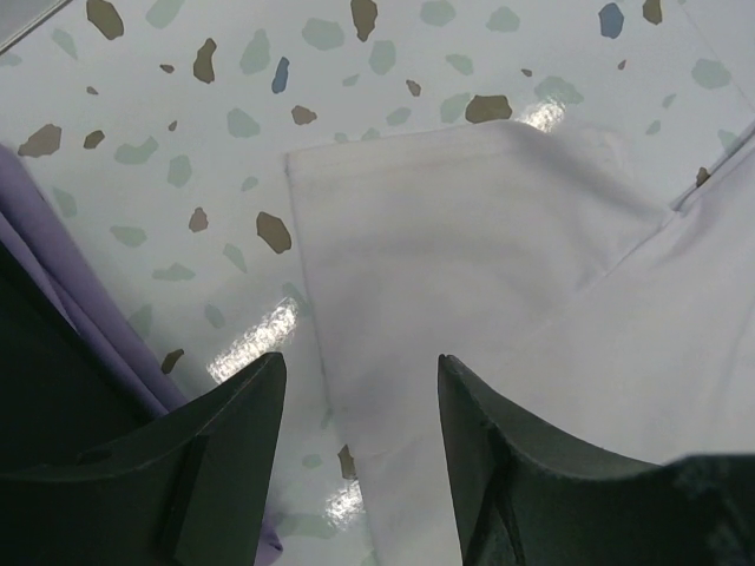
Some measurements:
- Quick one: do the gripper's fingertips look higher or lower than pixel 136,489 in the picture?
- Higher
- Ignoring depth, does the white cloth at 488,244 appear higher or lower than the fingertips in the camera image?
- Higher
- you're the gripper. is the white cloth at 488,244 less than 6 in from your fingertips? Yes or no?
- Yes
